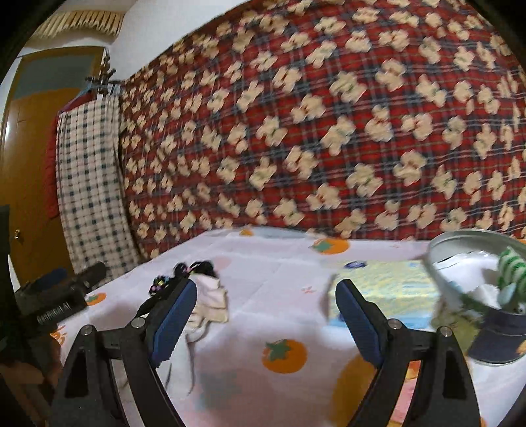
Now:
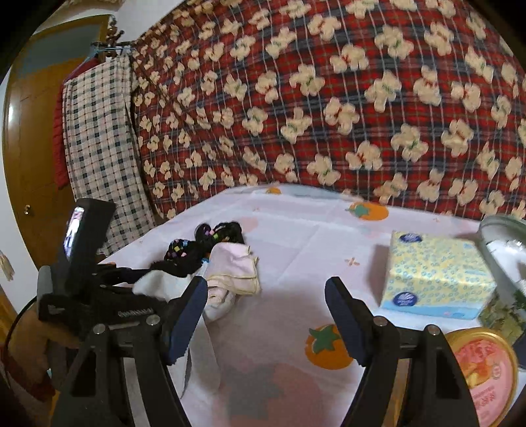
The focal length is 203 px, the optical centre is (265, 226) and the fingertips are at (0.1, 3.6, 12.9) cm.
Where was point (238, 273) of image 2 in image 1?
[211, 303]
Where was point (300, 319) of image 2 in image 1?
[259, 336]
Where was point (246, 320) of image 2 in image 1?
[216, 339]
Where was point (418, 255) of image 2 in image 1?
[359, 278]
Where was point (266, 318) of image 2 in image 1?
[232, 337]
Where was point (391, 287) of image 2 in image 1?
[333, 306]
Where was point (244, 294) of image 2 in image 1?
[215, 320]
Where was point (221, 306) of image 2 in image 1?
[198, 330]
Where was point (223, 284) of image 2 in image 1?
[199, 311]
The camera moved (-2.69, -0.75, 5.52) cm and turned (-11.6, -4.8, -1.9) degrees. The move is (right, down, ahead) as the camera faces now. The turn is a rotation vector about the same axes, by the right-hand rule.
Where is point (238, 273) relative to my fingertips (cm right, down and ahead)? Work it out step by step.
Match in image 1: (211, 303)
Lens distortion: too large to triangulate
Depth ≈ 21.1 cm
Right of the camera ≈ -2.9 cm
Down from the camera ≈ 5.1 cm
Offset = (right, down, depth) − fingertips = (-2.9, 5.1, 21.1) − (0.1, 3.6, 12.9) = (-3.0, 1.5, 8.2) cm
Between the fingers? no
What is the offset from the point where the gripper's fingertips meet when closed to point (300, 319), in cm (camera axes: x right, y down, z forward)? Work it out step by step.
Match in image 1: (259, 336)
Lens distortion: too large to triangulate
Depth ≈ 18.8 cm
Right of the camera ≈ 3.6 cm
Down from the camera ≈ 9.4 cm
Offset = (right, down, depth) − fingertips = (3.6, 9.4, 18.8) − (0.1, 3.6, 12.9) = (3.5, 5.8, 5.9) cm
Between the fingers? no
